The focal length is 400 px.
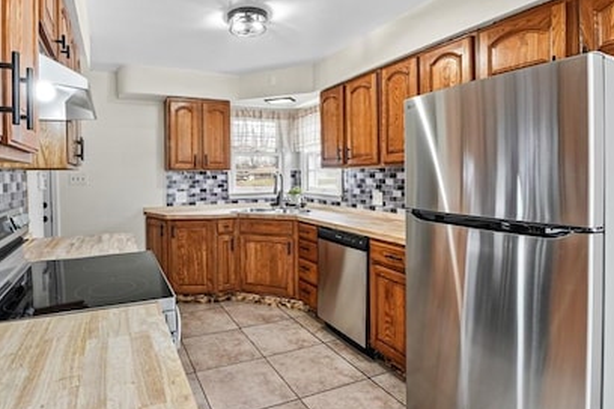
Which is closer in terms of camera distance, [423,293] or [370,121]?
[423,293]

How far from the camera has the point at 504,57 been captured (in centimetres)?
217

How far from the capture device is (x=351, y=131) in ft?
11.1

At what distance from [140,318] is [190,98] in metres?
3.25

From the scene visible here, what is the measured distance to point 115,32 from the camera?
277 cm

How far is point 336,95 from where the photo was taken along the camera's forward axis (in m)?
3.54

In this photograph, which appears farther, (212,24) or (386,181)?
(386,181)

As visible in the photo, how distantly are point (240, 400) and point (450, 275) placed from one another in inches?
52.4

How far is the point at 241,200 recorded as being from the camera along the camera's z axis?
4640 millimetres

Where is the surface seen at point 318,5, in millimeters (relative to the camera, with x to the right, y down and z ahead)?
(61, -1271, 2462)

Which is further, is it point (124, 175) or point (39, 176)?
point (124, 175)

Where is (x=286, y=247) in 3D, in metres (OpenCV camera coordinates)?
(-0.21, 0.38, 3.73)

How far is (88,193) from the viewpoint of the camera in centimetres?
384

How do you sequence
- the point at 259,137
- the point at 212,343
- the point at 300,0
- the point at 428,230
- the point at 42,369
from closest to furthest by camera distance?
the point at 42,369
the point at 428,230
the point at 300,0
the point at 212,343
the point at 259,137

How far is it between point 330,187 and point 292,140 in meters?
0.80

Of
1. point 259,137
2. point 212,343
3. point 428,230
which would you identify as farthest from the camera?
point 259,137

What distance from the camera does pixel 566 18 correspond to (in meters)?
1.90

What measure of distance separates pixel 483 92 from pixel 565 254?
66 centimetres

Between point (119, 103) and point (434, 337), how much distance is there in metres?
3.62

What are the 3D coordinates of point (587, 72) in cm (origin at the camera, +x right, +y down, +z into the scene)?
(88, -43, 135)

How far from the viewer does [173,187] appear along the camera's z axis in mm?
4263

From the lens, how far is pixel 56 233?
3664 mm

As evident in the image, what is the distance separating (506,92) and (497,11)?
832 mm
